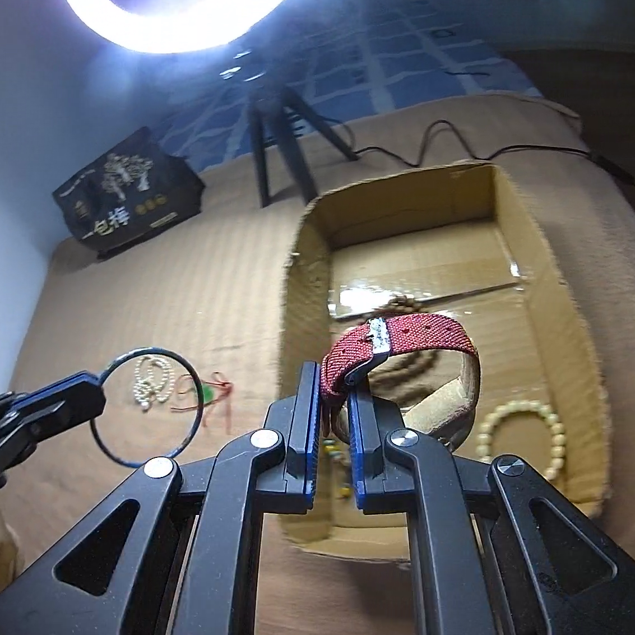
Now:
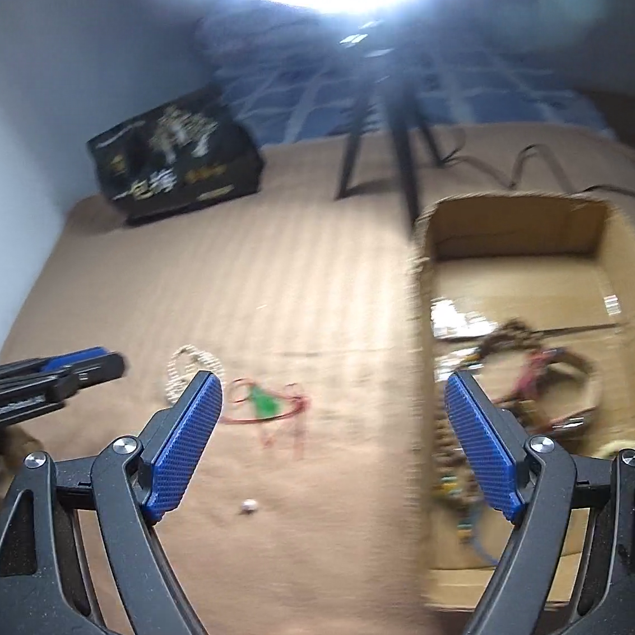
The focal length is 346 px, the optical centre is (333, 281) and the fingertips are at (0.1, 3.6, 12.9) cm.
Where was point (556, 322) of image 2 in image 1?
[451, 288]
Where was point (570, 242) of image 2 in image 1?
[466, 209]
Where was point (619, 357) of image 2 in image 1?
[522, 315]
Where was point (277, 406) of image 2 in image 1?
[212, 393]
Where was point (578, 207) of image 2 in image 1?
[457, 174]
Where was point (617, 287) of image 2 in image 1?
[512, 245]
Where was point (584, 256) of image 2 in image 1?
[487, 220]
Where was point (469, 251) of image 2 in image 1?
[367, 236]
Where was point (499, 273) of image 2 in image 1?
[393, 251]
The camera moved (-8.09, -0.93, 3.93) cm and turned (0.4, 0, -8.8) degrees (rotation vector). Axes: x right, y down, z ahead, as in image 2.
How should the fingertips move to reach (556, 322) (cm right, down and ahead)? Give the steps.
In image 1: (451, 288)
Lens distortion: too large to triangulate
Depth by eye ~ 21.9 cm
Right of the camera ~ 16.8 cm
Down from the camera ~ 3.1 cm
Offset = (right, down, depth) - fingertips = (16.8, 3.1, 21.9) - (0.1, 3.6, 12.9) = (16.7, -0.5, 9.0) cm
Is that point where the fingertips would close? no
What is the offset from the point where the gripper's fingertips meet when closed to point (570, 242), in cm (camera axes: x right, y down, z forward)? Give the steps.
In image 1: (466, 209)
Lens distortion: too large to triangulate
Depth by eye ~ 24.6 cm
Right of the camera ~ 20.6 cm
Down from the camera ~ -3.3 cm
Offset = (right, down, depth) - fingertips = (20.6, -3.3, 24.6) - (0.1, 3.6, 12.9) = (20.5, -6.9, 11.7) cm
Is that point where the fingertips would close? no
